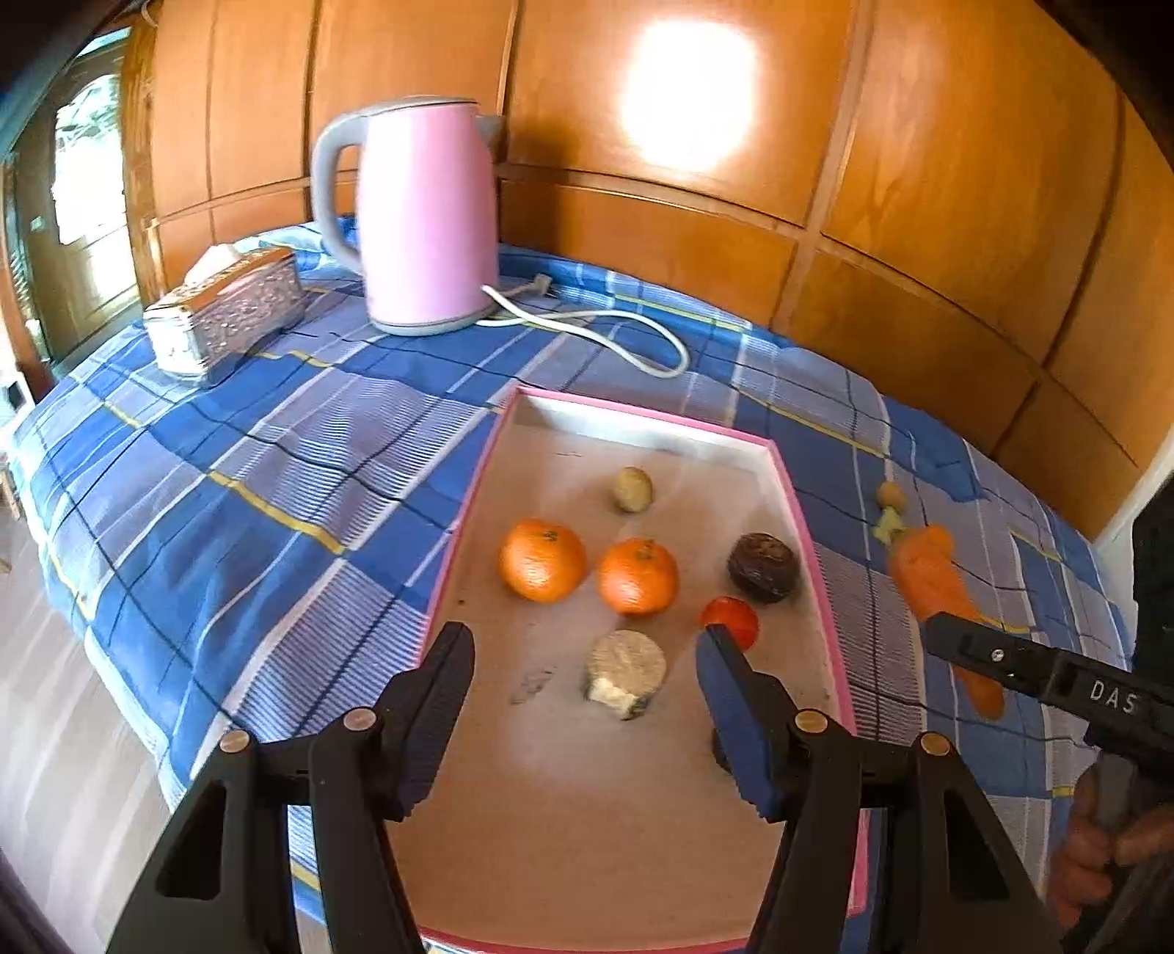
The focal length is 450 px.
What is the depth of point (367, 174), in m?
0.291
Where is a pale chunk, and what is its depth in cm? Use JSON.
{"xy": [625, 671], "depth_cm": 17.4}
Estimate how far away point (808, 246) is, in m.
0.408
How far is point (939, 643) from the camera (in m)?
0.145
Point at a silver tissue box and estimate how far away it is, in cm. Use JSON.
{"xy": [229, 310], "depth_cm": 31.5}
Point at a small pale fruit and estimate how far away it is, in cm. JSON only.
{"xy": [634, 488], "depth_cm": 25.7}
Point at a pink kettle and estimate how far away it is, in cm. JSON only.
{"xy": [423, 213], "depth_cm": 32.3}
